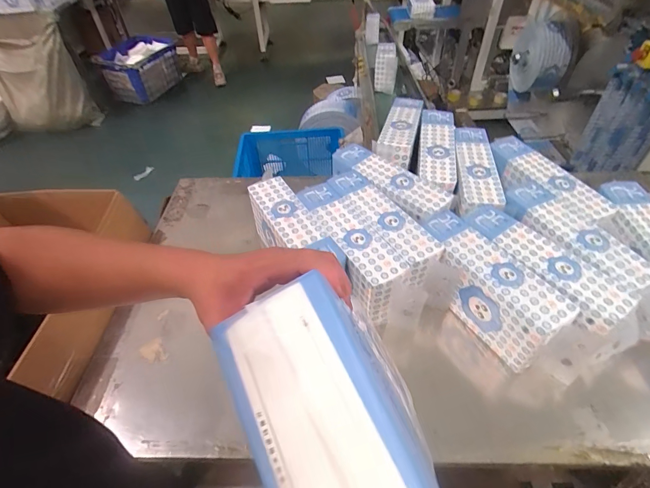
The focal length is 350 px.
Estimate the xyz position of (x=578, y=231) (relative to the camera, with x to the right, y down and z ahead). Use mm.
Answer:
(524, -27, 733)

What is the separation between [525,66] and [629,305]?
7.224 ft

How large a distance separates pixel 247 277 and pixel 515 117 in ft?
8.872

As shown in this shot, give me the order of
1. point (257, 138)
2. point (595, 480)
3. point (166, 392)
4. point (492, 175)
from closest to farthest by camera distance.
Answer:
point (166, 392) → point (492, 175) → point (595, 480) → point (257, 138)

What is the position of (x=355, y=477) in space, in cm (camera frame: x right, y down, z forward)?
(1.6, 12.2, 18.5)

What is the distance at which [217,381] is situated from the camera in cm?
68.7

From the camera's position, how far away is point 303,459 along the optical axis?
197 millimetres

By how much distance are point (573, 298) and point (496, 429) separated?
27.9 cm

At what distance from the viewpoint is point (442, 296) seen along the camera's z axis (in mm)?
773

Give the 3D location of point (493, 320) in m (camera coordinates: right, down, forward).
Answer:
(0.320, 0.145, 0.673)

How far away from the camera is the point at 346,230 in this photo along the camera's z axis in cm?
74.6

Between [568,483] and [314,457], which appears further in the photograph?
[568,483]

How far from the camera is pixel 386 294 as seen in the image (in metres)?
0.680

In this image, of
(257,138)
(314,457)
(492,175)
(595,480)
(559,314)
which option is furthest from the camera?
(257,138)

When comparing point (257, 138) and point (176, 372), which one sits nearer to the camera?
point (176, 372)

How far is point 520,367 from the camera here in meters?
0.679

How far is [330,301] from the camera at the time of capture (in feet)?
0.739

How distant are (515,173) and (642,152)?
970 millimetres

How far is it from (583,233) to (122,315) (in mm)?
1012

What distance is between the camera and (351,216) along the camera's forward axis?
0.767 m

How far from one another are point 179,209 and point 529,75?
2.316m

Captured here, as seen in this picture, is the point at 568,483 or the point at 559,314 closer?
the point at 559,314

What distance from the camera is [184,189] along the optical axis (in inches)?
42.75
